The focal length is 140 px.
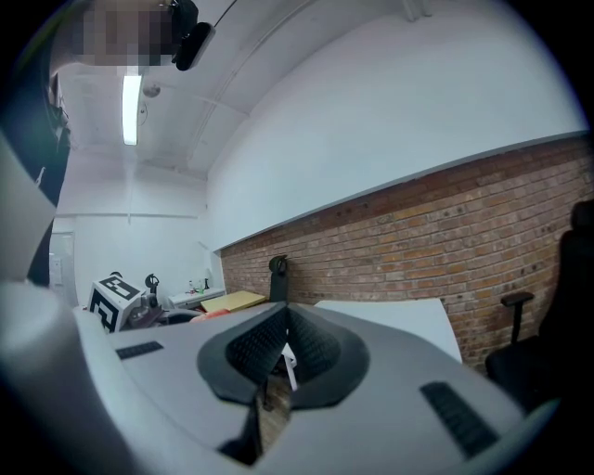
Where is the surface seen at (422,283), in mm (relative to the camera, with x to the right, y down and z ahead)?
(699, 260, 594)

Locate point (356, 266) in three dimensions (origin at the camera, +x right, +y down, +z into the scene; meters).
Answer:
(0.397, 0.198, 0.856)

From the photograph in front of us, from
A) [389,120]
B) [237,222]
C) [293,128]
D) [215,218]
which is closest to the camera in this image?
[389,120]

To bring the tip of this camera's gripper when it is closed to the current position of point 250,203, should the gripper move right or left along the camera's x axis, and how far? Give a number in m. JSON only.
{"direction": "left", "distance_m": 0.462}

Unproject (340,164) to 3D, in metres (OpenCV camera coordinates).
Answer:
(0.268, -0.430, 0.770)

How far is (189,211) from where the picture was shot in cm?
214.8

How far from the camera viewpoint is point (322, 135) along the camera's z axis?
83.0 centimetres

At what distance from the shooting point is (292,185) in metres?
1.01

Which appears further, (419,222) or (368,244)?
(368,244)

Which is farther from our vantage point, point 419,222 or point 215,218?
point 215,218

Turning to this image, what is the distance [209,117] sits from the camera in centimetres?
133.6

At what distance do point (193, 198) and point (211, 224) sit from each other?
0.67m

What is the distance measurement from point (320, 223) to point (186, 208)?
2.42 metres

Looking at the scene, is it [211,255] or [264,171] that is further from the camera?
[211,255]

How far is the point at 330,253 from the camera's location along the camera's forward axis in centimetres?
97.8

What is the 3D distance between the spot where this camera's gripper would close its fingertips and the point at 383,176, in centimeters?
77.5

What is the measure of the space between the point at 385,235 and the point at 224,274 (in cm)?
243.2

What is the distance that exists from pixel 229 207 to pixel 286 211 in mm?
1035

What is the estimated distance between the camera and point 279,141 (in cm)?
109.5

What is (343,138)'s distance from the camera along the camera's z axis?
0.74 m

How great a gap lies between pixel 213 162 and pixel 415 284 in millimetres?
3153

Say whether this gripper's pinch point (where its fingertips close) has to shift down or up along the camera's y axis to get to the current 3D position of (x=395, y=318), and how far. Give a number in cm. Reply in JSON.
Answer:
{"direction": "down", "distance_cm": 34.3}

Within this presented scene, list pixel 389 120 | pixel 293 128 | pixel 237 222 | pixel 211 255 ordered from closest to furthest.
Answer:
pixel 389 120, pixel 293 128, pixel 237 222, pixel 211 255

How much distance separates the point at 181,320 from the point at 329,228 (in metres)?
0.94

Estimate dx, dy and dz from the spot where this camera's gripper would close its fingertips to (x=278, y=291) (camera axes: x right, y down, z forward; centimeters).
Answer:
(-12.5, 38.9, 95.9)

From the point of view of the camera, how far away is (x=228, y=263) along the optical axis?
2.11 meters

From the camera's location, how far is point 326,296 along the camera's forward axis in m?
1.00
